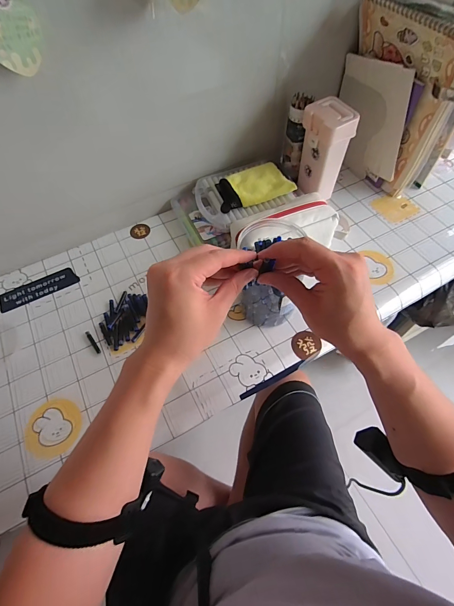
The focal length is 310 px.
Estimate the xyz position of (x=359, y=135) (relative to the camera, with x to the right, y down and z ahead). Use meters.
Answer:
(0.285, -0.359, 0.675)

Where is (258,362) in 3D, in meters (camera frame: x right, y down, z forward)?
(0.050, 0.094, 0.496)

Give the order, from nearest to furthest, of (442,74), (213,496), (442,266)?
(442,74) < (442,266) < (213,496)

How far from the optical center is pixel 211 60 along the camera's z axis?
1.686 ft

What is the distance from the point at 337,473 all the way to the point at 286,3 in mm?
809

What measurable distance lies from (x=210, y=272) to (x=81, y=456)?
19.7 cm

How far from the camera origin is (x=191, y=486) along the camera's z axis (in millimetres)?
768

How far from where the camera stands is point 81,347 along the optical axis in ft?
1.689

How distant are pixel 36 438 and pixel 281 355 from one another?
1.236ft

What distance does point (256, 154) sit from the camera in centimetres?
68.6

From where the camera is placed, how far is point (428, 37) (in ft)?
1.546

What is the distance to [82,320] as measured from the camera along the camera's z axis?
539 millimetres

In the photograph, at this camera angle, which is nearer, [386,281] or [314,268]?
[314,268]

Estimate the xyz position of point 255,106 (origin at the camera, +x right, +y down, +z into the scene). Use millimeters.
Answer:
(54, -375, 600)

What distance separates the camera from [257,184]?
60.0 centimetres

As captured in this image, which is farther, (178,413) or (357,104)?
(357,104)

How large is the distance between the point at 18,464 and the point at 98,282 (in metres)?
0.306

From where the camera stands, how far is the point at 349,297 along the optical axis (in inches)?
11.45

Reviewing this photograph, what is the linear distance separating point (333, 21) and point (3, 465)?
877 mm

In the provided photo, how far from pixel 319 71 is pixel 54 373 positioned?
0.736 metres

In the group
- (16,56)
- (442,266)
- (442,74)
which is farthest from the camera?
(442,266)

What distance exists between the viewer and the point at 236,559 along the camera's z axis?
43.6 centimetres

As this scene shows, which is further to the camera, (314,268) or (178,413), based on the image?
(178,413)
